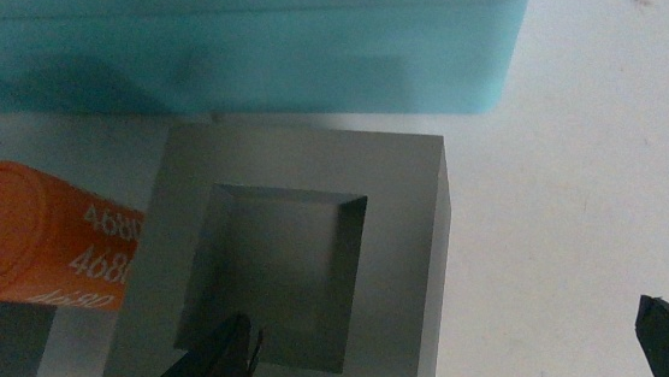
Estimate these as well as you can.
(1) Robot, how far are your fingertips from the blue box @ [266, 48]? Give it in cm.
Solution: 12.4 cm.
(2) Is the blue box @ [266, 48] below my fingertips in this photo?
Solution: No.
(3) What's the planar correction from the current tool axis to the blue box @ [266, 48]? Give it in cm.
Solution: 5.2 cm to the left and 3.3 cm up.
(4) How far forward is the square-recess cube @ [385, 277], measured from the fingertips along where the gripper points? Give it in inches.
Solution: 1.1 in.
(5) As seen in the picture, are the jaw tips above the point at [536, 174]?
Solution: No.
